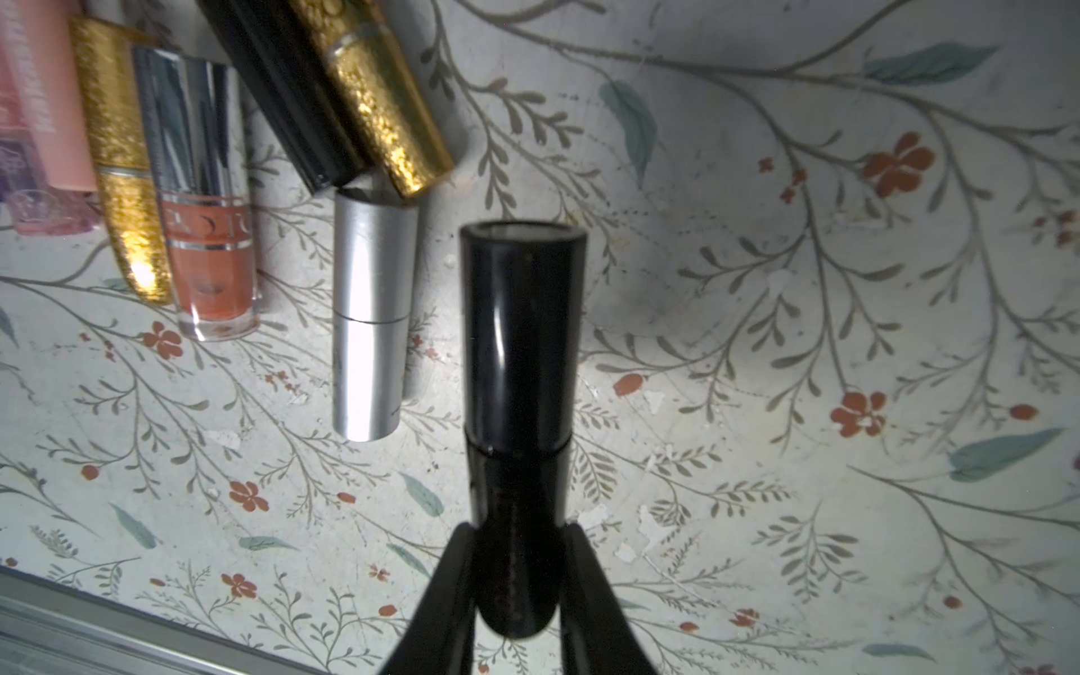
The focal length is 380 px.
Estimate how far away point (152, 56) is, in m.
0.093
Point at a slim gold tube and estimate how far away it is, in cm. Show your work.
Pixel: (346, 26)
Edge pixels: (345, 101), (408, 67)
Size in pixels = √((408 − 345)² + (101 − 67)²) = 72 px
Actual size ≈ 1.8 cm
Depth = focal length × actual size ÷ size in pixels = 380 × 1.8 ÷ 72 = 9.5 cm
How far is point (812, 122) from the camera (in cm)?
10.2
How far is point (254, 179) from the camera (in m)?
0.121
